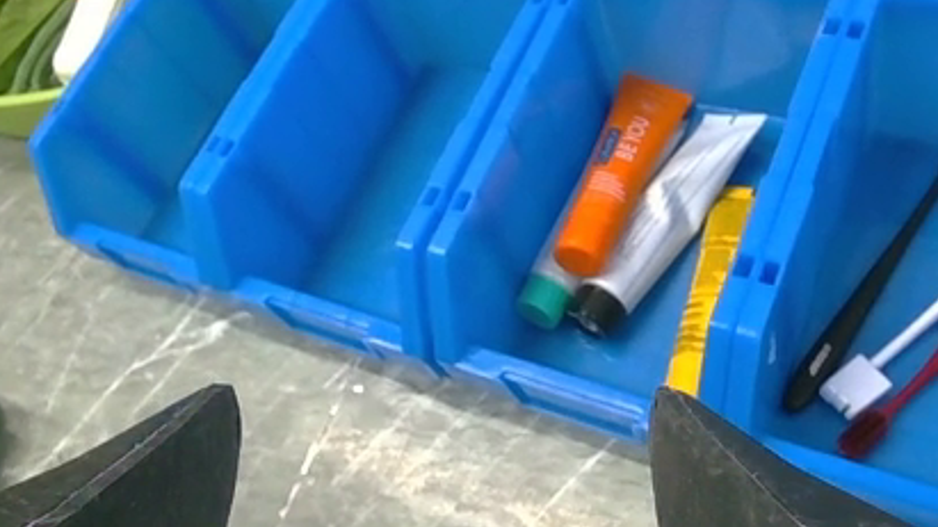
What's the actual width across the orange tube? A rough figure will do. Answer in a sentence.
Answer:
The estimated width of the orange tube is 3 cm.
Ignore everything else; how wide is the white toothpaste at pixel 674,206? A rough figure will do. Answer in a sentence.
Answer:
A gripper closing on the white toothpaste at pixel 674,206 needs an opening of about 4 cm.
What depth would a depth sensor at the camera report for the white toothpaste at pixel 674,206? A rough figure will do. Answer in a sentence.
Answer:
Looking through the camera, the white toothpaste at pixel 674,206 is about 51 cm away.
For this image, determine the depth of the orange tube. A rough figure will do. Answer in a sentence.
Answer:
The picture puts the orange tube at a depth of 54 cm.
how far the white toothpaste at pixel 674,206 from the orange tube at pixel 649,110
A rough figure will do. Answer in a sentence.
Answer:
The distance of the white toothpaste at pixel 674,206 from the orange tube at pixel 649,110 is about 7 cm.
